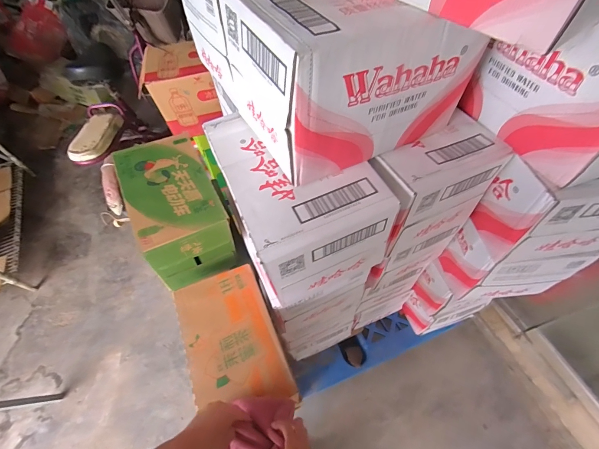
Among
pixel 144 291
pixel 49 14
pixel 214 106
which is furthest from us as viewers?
pixel 49 14

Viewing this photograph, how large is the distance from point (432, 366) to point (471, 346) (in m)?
0.192

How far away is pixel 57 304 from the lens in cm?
139.7

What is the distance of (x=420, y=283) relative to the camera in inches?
40.10

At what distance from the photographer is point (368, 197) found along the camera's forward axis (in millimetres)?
512

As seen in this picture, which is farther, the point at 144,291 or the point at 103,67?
the point at 144,291

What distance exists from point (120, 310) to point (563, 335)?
1.980 meters

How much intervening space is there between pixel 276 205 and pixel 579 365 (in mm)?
1446

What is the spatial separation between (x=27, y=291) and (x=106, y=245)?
376mm

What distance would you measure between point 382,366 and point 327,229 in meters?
0.937

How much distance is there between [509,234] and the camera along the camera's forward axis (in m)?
0.633

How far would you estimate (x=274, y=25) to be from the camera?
0.384m

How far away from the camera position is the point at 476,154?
58.1 centimetres

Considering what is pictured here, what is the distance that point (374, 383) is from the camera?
46.29 inches

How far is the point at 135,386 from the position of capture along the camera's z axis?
1214 mm

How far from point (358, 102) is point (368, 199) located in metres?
0.155

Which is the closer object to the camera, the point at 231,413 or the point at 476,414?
the point at 231,413

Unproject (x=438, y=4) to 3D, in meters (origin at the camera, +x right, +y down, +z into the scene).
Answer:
(0.187, -0.297, 0.407)

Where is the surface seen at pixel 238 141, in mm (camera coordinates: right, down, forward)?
(-126, -172, 620)

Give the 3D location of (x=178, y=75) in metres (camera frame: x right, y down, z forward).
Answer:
(-0.346, -0.429, 0.866)

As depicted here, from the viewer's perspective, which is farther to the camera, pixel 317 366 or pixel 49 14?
pixel 49 14

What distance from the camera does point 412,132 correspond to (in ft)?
1.882

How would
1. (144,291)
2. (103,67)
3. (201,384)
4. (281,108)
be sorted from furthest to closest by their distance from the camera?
(144,291)
(103,67)
(201,384)
(281,108)
